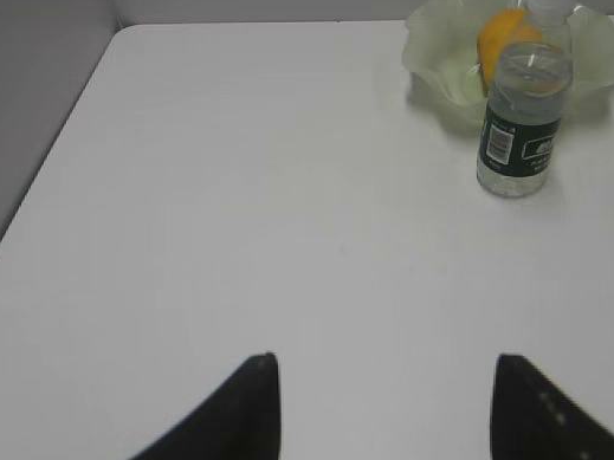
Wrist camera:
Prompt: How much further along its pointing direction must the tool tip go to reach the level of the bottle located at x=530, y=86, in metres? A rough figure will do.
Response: 0.32 m

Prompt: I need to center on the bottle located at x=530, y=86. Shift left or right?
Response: Right

